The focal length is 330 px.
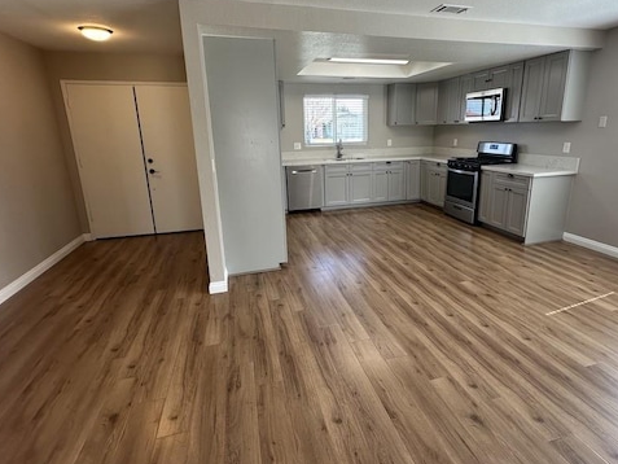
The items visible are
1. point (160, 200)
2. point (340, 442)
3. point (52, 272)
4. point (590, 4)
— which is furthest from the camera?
point (160, 200)

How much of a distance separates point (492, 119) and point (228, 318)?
4.49m

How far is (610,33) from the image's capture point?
131 inches

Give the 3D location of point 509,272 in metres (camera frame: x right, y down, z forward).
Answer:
(2.11, 0.42, 3.35)

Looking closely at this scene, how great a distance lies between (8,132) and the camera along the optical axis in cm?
350

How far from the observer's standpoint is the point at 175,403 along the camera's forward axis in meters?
2.00

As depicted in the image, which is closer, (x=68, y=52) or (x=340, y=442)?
(x=340, y=442)

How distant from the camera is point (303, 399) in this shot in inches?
76.9

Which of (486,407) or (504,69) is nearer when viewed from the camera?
(486,407)

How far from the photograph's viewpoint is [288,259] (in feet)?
12.9

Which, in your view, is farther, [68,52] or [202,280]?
[68,52]

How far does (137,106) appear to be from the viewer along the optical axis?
4629mm

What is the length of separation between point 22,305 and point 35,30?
2.69 meters

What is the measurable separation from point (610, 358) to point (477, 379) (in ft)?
3.15

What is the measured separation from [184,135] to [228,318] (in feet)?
10.3

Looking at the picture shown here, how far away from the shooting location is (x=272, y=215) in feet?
11.5

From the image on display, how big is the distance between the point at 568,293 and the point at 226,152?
344 cm

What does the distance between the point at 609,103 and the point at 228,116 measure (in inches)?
165

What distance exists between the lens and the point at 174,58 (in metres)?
4.59

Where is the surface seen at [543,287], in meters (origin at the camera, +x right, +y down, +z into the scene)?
(2.24, 0.51, 3.03)

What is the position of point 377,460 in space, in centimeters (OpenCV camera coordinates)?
(32, 104, 157)

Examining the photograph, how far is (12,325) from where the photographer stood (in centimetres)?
291

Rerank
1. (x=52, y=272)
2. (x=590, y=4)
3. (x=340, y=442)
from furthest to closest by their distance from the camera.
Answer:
(x=52, y=272), (x=590, y=4), (x=340, y=442)
